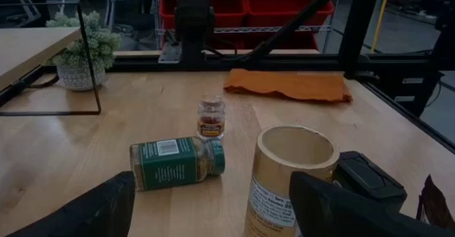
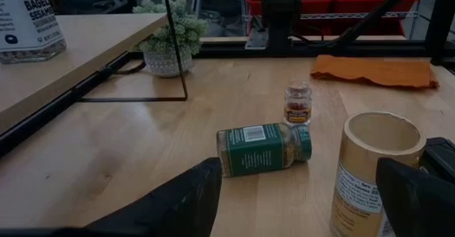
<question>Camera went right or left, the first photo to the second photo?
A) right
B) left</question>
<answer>B</answer>
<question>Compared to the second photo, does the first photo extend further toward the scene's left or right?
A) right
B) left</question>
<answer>A</answer>
